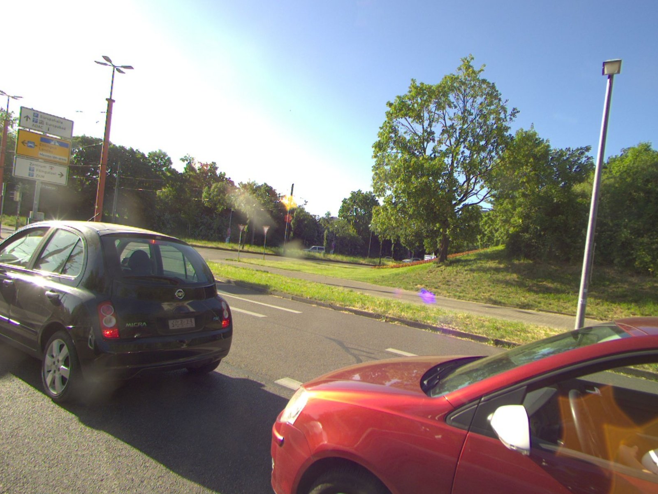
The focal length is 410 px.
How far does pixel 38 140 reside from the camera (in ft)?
67.2

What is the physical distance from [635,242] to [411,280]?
10.3 meters

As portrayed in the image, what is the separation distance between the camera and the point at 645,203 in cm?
1852

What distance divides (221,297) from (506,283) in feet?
56.3

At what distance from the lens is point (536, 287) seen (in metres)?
17.8

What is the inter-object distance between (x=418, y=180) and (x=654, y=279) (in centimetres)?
1084

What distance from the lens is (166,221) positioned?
71329 millimetres

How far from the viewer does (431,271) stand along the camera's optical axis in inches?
933

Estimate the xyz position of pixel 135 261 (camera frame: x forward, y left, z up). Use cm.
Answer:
(470, 220, -16)

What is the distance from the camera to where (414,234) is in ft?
135

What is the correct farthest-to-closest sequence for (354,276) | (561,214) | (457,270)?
1. (354,276)
2. (457,270)
3. (561,214)

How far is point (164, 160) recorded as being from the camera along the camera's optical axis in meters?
75.7

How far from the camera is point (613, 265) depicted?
18.0 meters

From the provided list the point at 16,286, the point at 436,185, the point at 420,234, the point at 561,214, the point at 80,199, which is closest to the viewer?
the point at 16,286

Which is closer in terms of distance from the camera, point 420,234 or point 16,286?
point 16,286

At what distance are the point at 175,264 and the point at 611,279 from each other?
19.0m

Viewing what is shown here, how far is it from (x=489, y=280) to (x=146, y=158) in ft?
231

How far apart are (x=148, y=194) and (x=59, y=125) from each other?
1834 inches

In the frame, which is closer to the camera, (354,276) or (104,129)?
(354,276)

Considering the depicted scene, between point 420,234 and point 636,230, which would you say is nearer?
point 636,230

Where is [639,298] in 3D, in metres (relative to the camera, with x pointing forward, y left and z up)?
(15.14, -11.87, -1.89)

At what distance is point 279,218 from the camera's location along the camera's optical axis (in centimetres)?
8033

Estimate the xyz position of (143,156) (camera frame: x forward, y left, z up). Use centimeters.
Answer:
(7351, 3289, 1539)
